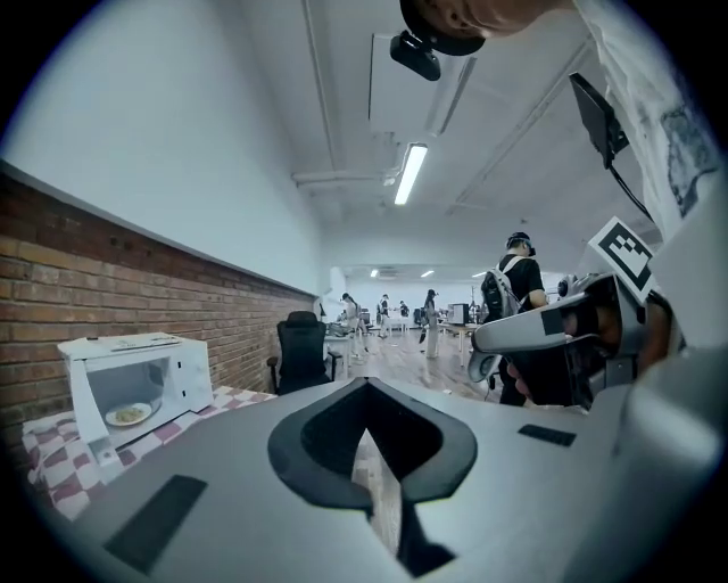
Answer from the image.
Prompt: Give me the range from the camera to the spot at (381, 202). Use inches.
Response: 114.4

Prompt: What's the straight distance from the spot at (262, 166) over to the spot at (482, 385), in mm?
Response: 3821

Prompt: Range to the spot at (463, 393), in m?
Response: 2.020

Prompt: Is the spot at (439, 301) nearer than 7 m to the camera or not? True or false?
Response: True

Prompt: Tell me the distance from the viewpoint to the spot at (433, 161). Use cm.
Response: 200.0

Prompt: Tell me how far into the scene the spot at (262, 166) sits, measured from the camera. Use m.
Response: 1.144

